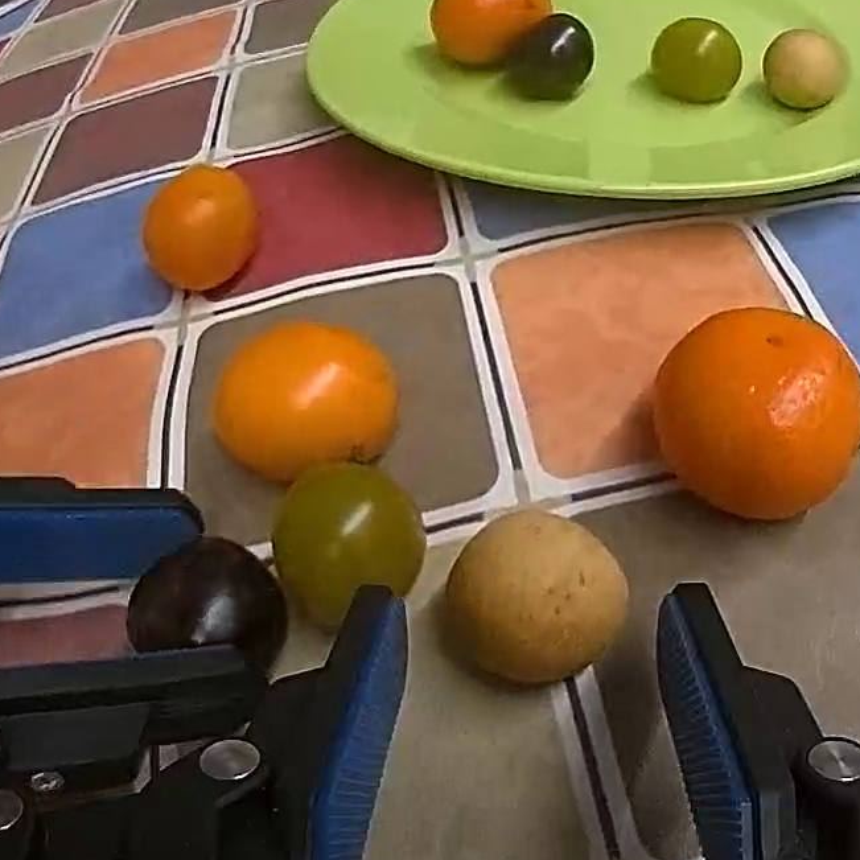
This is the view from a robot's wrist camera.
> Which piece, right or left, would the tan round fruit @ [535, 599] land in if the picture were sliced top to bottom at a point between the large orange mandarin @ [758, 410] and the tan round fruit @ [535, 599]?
Left.
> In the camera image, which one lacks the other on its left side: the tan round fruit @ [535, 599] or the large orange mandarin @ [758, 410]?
The tan round fruit.
